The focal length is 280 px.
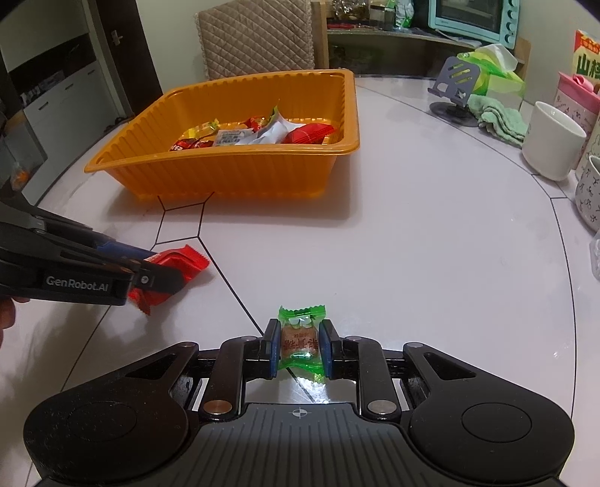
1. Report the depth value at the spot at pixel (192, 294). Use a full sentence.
Measured from the camera, the spot at pixel (192, 294) is 202 millimeters away.
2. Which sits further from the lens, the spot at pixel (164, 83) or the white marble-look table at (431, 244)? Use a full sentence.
Of the white marble-look table at (431, 244) and the spot at pixel (164, 83), the more remote from the camera is the spot at pixel (164, 83).
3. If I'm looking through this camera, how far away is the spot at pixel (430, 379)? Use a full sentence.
From where the picture was taken, the spot at pixel (430, 379) is about 65 millimeters away.
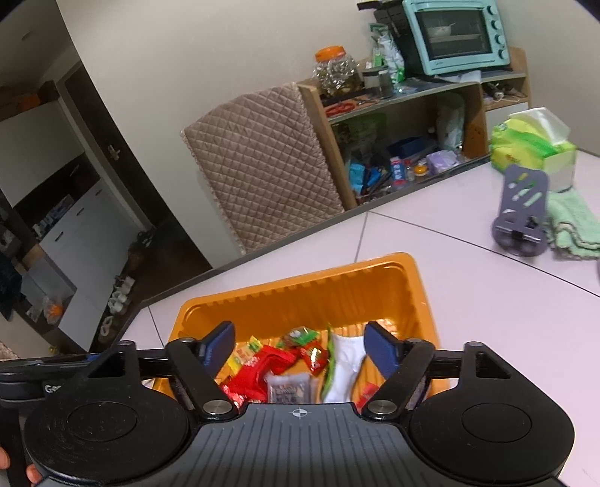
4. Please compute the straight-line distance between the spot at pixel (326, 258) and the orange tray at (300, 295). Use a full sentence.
As the crow flies, the spot at pixel (326, 258) to the orange tray at (300, 295) is 122 millimeters.
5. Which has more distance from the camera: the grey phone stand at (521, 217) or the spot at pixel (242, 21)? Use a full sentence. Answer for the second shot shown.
Comparing the grey phone stand at (521, 217) and the spot at pixel (242, 21), the more distant object is the spot at pixel (242, 21).
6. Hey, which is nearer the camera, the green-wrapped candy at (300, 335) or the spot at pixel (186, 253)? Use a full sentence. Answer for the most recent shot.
In the comparison between the green-wrapped candy at (300, 335) and the spot at pixel (186, 253), the closer to the camera is the green-wrapped candy at (300, 335).
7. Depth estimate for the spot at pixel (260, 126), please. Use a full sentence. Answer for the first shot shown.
From where the picture was taken, the spot at pixel (260, 126) is about 316 millimeters away.
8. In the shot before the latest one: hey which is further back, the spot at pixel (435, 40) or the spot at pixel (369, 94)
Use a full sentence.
Between the spot at pixel (435, 40) and the spot at pixel (369, 94), the object deeper in the scene is the spot at pixel (435, 40).
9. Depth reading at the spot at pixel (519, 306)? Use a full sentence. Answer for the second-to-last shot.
From the look of it, the spot at pixel (519, 306) is 167 millimeters from the camera.
